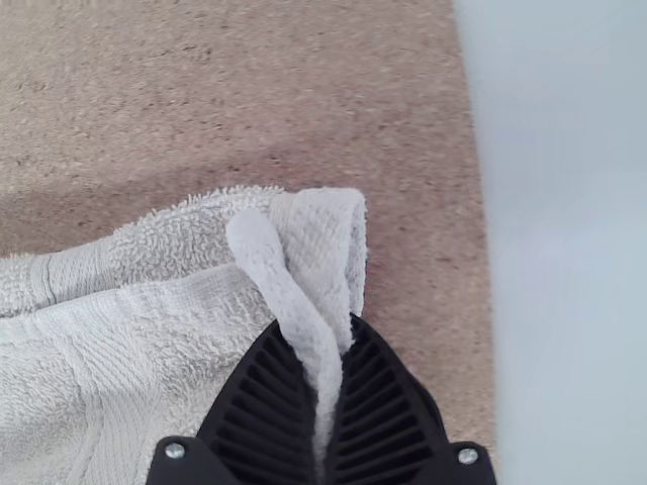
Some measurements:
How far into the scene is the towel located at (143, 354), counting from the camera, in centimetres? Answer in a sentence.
From the viewpoint of this photo, the towel located at (143, 354) is 13.2 centimetres away.
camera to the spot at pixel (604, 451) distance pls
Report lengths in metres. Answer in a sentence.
The spot at pixel (604, 451) is at a depth of 0.117 metres.
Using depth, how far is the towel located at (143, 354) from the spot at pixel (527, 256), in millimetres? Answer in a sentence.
The real-world distance between the towel located at (143, 354) and the spot at pixel (527, 256) is approximately 97 millimetres.
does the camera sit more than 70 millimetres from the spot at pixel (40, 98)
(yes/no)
yes
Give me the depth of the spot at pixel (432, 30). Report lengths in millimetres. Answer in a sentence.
The estimated depth of the spot at pixel (432, 30) from the camera is 123 millimetres.
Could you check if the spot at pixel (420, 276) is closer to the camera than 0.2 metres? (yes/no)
yes
